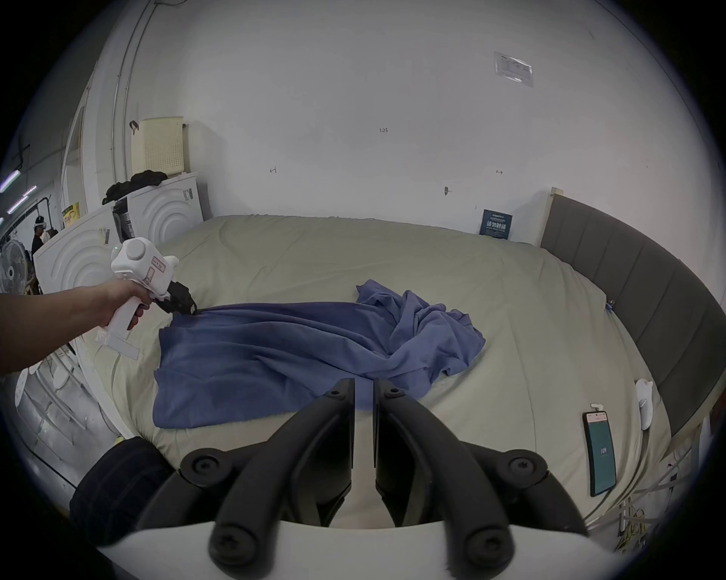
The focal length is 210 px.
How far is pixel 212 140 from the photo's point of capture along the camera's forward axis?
100.1cm

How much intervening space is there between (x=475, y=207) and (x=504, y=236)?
248 mm

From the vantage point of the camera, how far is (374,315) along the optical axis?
38.1 cm

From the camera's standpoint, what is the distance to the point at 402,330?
0.342 metres

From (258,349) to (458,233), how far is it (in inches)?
37.74

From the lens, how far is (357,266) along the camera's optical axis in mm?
586

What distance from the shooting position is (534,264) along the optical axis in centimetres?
64.8

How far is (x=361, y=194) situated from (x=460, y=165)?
54.4 centimetres

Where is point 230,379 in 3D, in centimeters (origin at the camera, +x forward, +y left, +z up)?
(26.1, 19.6, -13.3)

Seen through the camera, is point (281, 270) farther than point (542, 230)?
No

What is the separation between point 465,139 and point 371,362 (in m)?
1.108

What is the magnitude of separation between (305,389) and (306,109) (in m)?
1.274

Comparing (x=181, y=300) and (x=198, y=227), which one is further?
(x=198, y=227)

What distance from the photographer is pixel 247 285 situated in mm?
487

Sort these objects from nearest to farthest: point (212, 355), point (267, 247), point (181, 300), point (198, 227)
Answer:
point (212, 355) < point (181, 300) < point (267, 247) < point (198, 227)

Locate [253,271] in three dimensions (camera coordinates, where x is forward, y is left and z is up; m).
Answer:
(0.544, 0.305, 0.052)

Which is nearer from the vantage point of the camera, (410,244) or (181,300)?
(181,300)

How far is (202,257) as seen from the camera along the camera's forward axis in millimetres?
629

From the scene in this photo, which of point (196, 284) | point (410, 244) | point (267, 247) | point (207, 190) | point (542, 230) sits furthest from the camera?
point (207, 190)

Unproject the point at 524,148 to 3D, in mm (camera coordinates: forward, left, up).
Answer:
(734, -833, 731)

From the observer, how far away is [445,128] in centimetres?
80.4

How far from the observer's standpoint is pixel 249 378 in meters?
0.269

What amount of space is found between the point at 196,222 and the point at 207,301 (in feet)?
3.861
